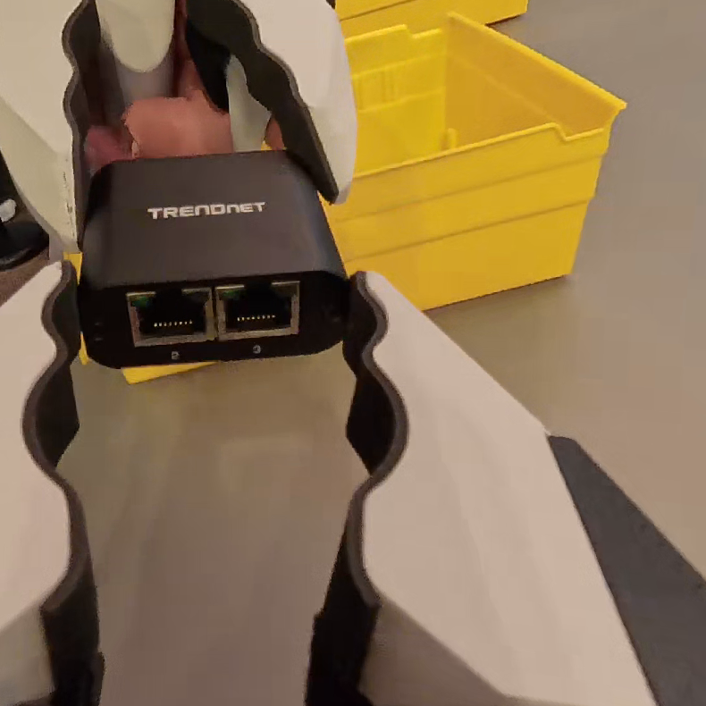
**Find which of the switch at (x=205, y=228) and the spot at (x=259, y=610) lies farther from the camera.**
spot at (x=259, y=610)

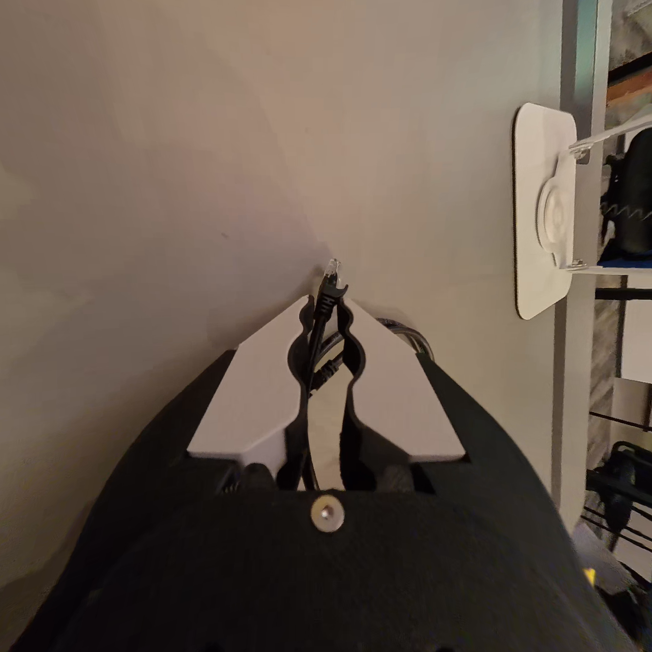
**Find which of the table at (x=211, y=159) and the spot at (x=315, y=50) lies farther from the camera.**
spot at (x=315, y=50)

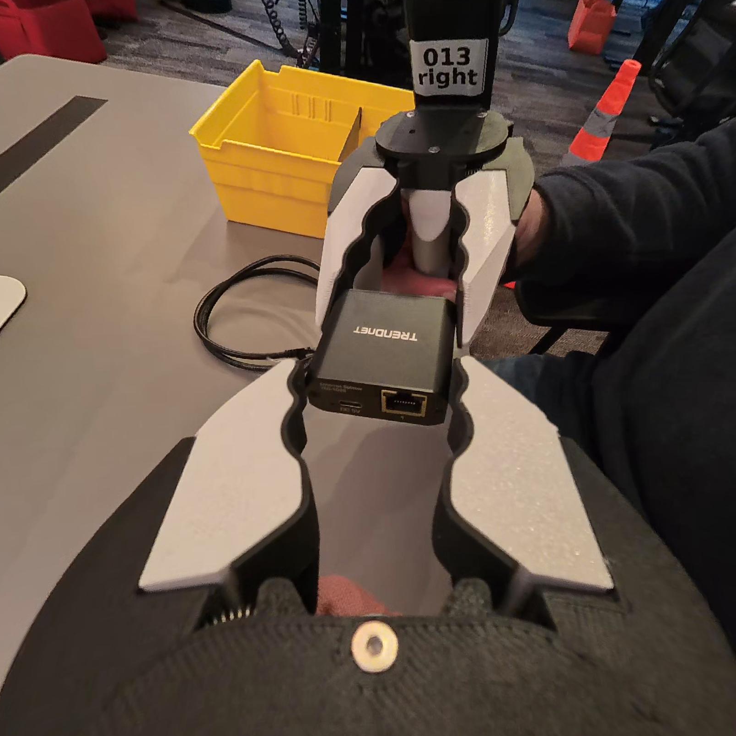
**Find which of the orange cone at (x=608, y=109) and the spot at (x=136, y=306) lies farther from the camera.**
orange cone at (x=608, y=109)

